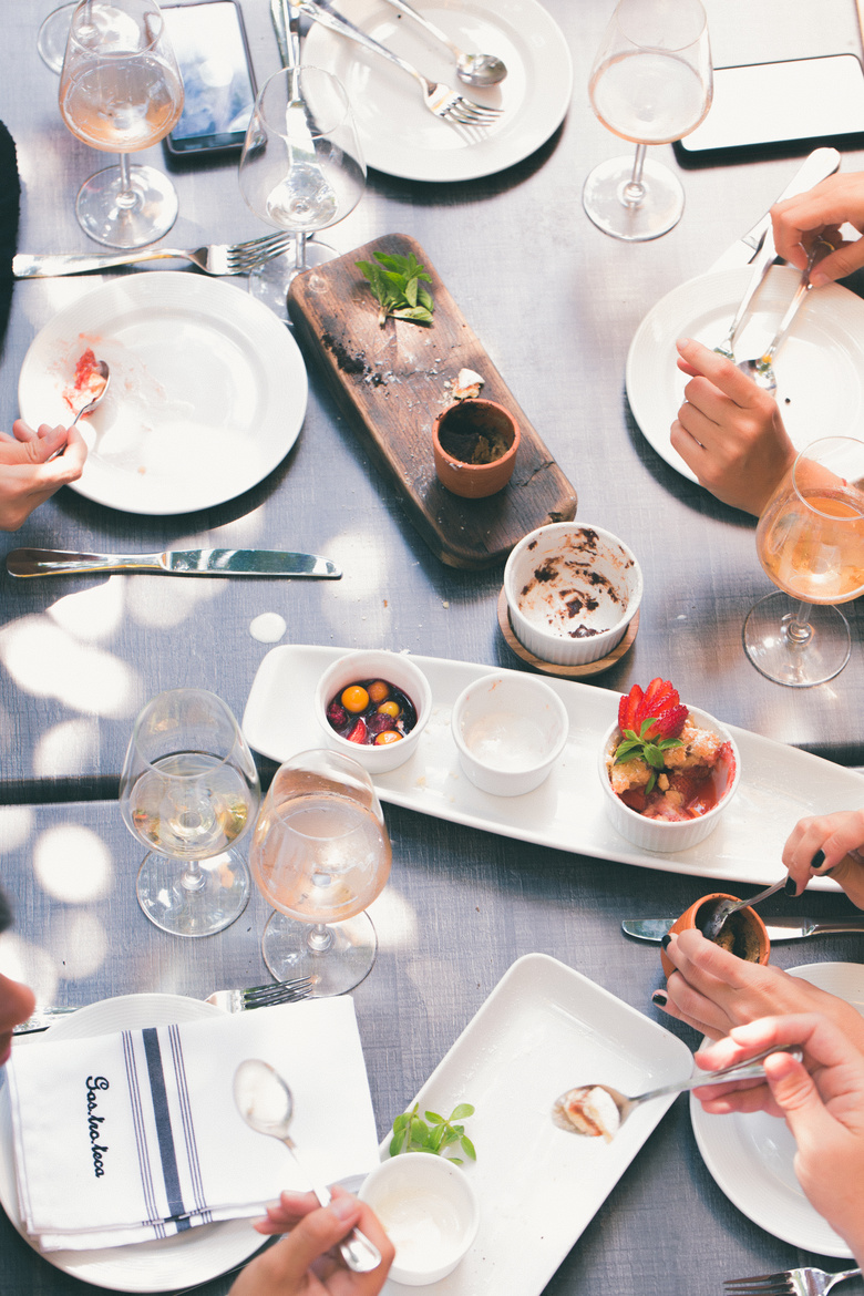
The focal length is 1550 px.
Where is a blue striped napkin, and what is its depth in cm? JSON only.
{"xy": [181, 1122], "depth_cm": 89.4}
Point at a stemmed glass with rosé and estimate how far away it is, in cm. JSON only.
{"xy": [321, 870], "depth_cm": 89.0}
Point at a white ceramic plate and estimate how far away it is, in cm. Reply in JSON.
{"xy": [171, 390], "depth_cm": 113.2}
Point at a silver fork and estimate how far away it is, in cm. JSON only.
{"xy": [216, 999], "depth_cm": 93.9}
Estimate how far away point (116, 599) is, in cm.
107.3
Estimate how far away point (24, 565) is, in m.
1.069
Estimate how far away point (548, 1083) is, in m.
0.927
